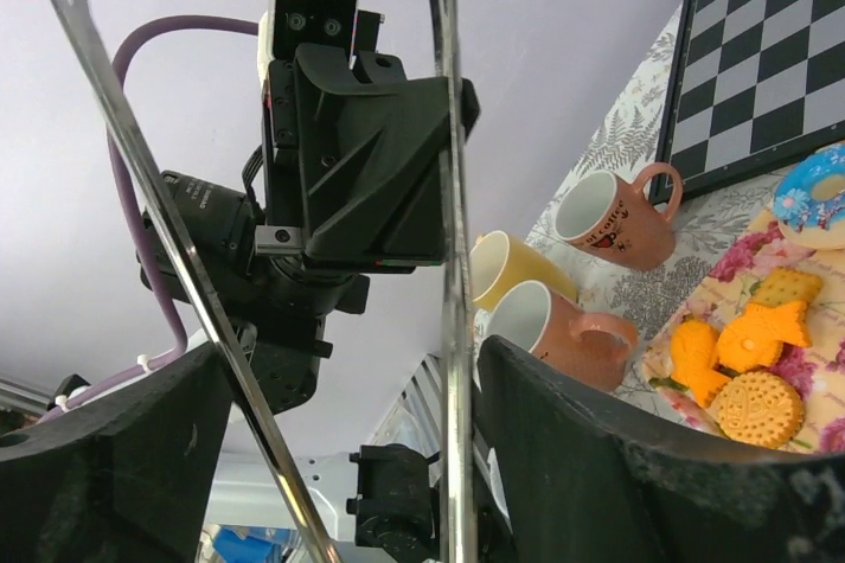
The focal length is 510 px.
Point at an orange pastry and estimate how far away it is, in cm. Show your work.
Location: (695, 337)
Endpoints: (687, 321), (707, 406)
Apparent size = sqrt((707 - 687)**2 + (406 - 321)**2) = 87 px
Actual size ~ 6.2 cm
Distance from the camera = focal length * actual size / apparent size = 510 * 6.2 / 87 = 36.3 cm
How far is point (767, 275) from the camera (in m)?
0.348
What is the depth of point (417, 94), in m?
0.149
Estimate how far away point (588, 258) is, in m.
0.541
